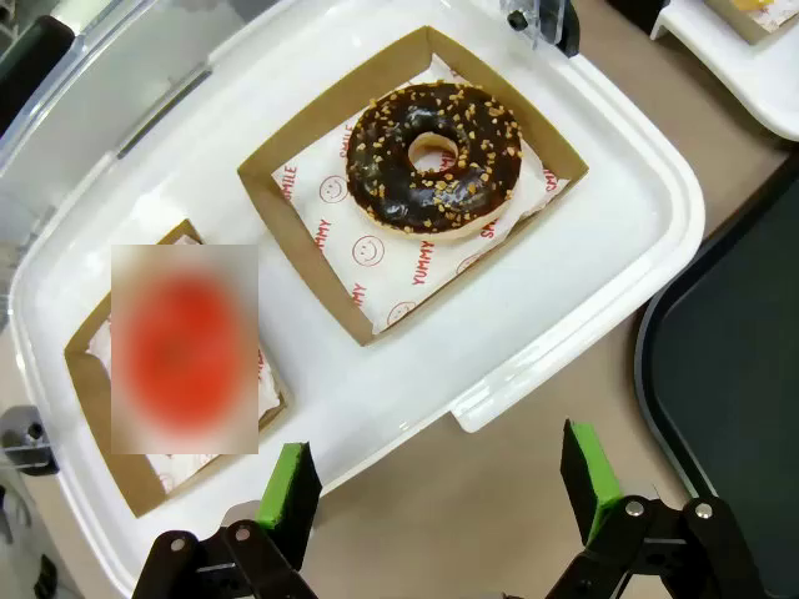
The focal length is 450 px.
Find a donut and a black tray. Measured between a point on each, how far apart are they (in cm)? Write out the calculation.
Donut: at (458, 119), depth ≈ 21.5 cm
Black tray: at (717, 348), depth ≈ 20.9 cm
Offset in the image plane ≈ 18.9 cm
Depth offset = 21.5 - 20.9 = 0.6 cm
Straight-line distance = √(offset in the image plane² + depth offset²) = √(18.9² + 0.6²) = 18.9 cm
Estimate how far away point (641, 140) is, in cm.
21.0
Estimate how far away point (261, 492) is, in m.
0.24
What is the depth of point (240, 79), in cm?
28.8
